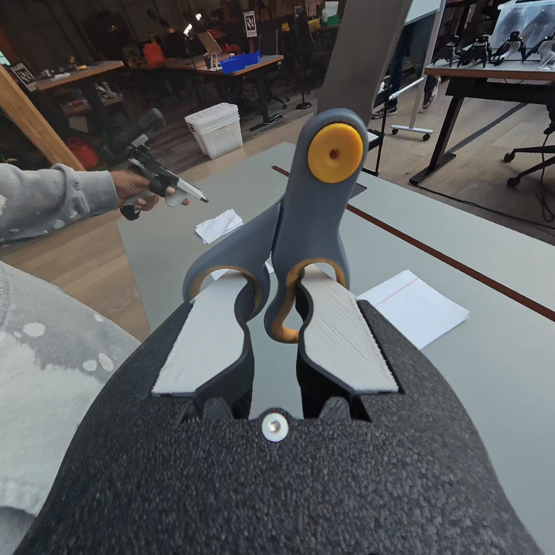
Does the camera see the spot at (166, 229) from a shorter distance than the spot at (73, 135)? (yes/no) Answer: yes
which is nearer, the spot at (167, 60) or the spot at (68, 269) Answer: the spot at (68, 269)
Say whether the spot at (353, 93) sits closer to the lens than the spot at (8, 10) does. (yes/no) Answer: yes
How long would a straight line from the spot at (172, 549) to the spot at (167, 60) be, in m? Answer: 6.34 m
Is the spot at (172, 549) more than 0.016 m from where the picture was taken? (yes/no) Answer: yes
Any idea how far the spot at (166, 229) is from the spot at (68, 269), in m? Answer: 1.88 m
